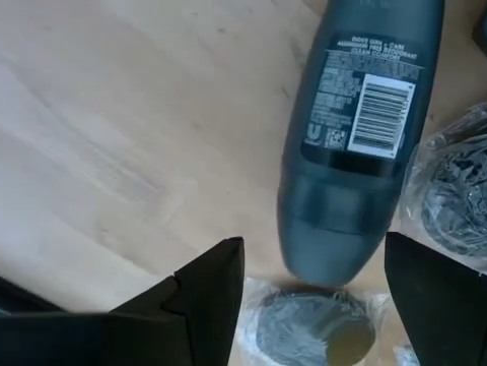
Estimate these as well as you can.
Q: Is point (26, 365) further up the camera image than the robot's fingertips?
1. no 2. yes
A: 1
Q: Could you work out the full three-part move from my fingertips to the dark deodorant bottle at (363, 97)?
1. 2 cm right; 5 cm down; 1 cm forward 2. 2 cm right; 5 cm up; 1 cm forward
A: 2
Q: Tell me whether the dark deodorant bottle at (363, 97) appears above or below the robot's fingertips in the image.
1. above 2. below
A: 1
